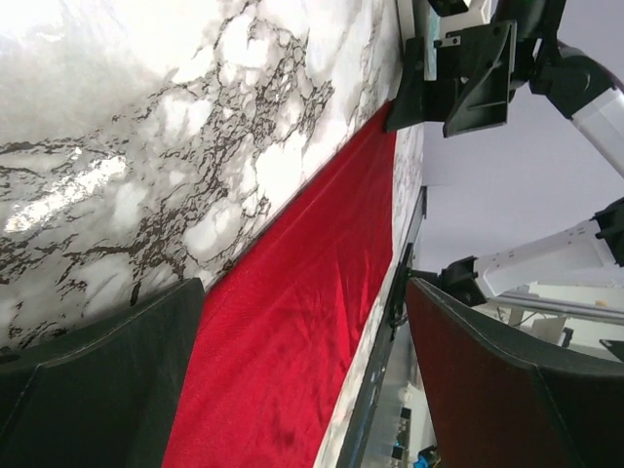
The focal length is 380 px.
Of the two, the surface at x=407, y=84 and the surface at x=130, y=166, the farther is the surface at x=407, y=84.
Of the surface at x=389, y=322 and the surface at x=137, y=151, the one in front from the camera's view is the surface at x=137, y=151.
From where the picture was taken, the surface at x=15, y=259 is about 9 cm away.
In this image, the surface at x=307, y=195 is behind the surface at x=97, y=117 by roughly 15 cm.
